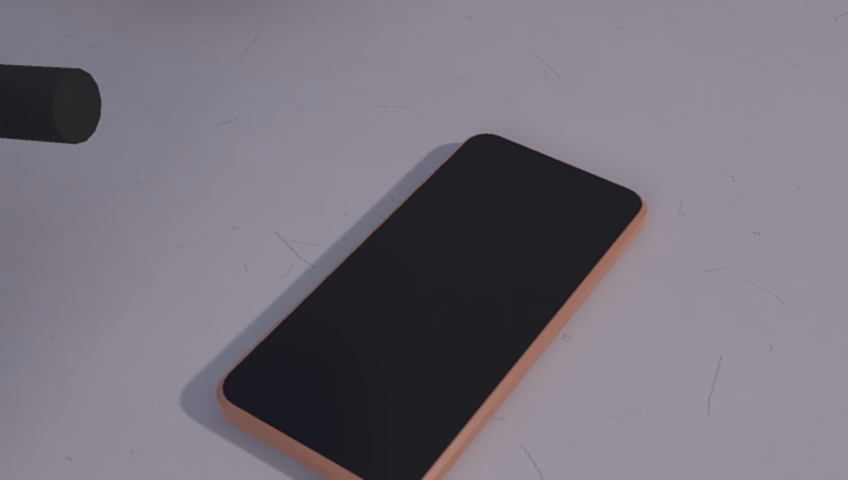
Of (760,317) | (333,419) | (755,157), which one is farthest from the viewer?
(755,157)

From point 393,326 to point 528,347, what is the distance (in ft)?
0.134

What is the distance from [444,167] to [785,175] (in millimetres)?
119

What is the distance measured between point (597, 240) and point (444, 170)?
0.060m

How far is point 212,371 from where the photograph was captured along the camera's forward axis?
0.367 m

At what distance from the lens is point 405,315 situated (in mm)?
371

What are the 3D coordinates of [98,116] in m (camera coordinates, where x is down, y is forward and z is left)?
(-0.037, 0.364, 0.097)

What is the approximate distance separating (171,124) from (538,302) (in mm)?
162

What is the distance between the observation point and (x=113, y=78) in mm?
474

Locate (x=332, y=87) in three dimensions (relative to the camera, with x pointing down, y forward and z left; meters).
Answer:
(-0.058, 0.468, 0.035)

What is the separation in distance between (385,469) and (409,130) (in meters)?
0.156

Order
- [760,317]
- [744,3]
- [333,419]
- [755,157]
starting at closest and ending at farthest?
[333,419]
[760,317]
[755,157]
[744,3]

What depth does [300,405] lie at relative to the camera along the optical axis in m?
0.347

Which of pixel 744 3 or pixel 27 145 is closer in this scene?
pixel 27 145

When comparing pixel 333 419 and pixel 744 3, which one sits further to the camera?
pixel 744 3

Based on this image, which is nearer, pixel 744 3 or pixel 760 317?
pixel 760 317

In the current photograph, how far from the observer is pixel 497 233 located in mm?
396

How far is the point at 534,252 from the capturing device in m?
0.390

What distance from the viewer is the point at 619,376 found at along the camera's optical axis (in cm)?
36.3

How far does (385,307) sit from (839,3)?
253 millimetres

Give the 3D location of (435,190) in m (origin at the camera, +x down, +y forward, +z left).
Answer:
(-0.017, 0.412, -0.004)

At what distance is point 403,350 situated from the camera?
36.1 centimetres

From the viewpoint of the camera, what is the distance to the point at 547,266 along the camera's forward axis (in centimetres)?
38.5
